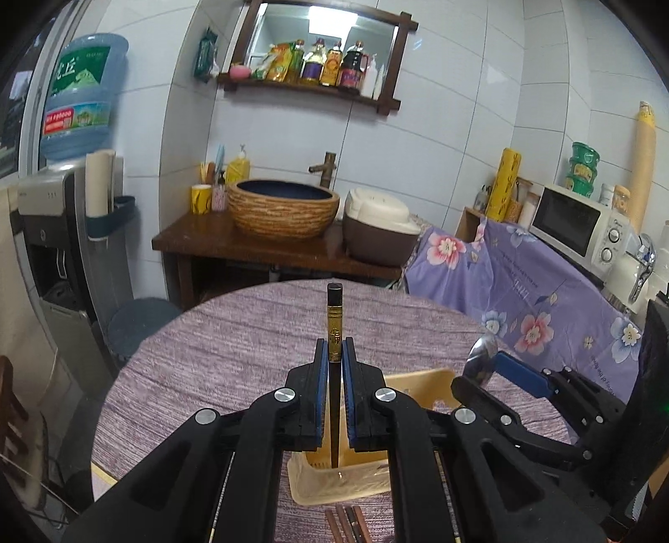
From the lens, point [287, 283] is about 56.8 centimeters away.
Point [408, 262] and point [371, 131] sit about 61.6 centimeters from each other.
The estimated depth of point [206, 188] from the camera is 85.8 centimeters.
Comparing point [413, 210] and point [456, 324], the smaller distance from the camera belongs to point [456, 324].
